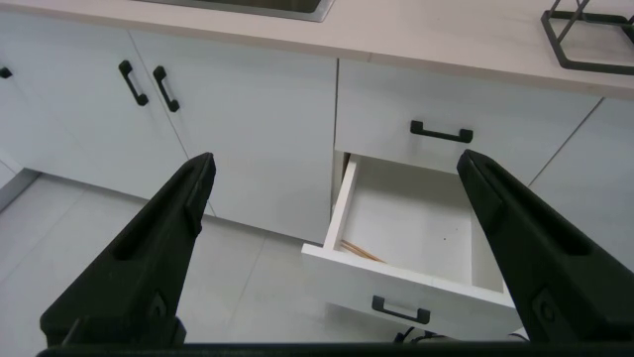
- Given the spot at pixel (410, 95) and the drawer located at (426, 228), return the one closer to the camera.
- The spot at pixel (410, 95)
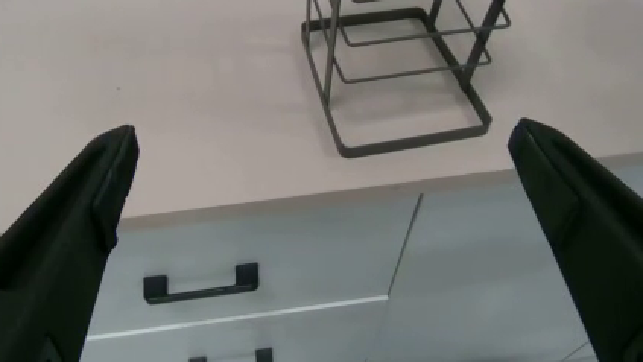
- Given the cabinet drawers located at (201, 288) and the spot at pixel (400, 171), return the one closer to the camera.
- The spot at pixel (400, 171)
